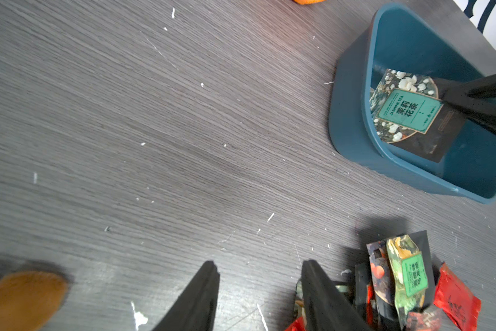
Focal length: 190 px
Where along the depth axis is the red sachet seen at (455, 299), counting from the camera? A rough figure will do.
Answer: 10 in
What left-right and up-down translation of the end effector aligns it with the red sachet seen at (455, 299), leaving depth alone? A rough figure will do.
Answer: 11 in right, 7 in down
